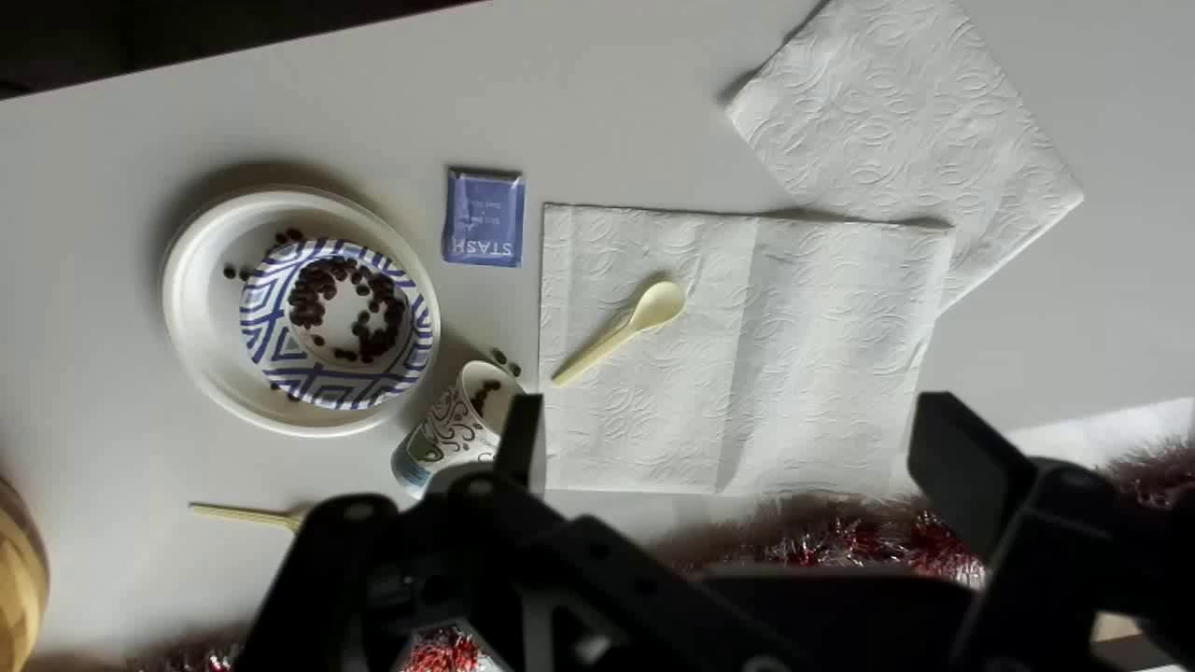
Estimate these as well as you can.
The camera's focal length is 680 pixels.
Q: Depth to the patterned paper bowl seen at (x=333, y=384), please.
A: Around 59.4 cm.
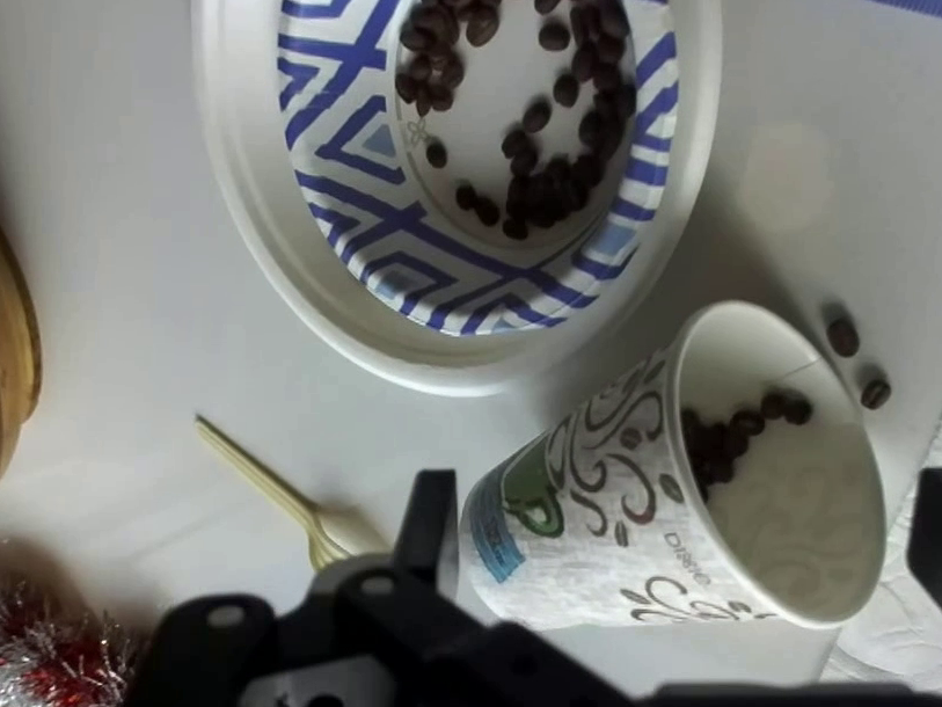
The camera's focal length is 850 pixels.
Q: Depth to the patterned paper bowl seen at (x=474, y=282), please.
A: Around 29.4 cm.
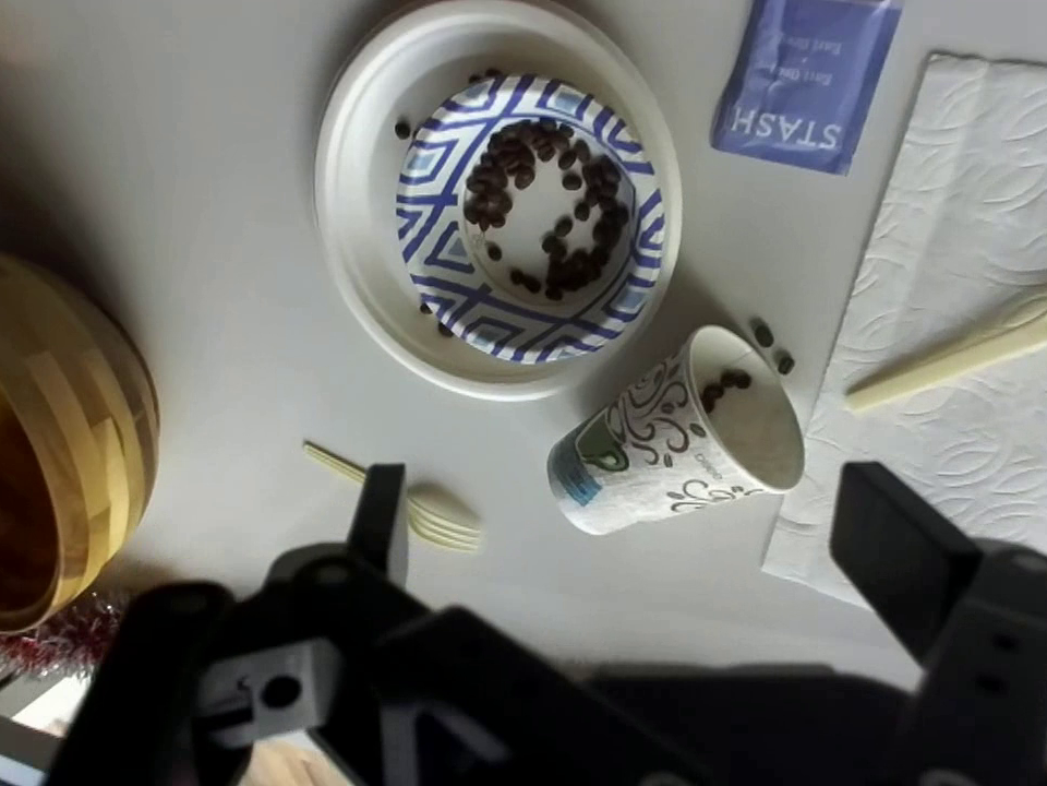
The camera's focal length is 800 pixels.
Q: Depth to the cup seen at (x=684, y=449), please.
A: Around 37.7 cm.
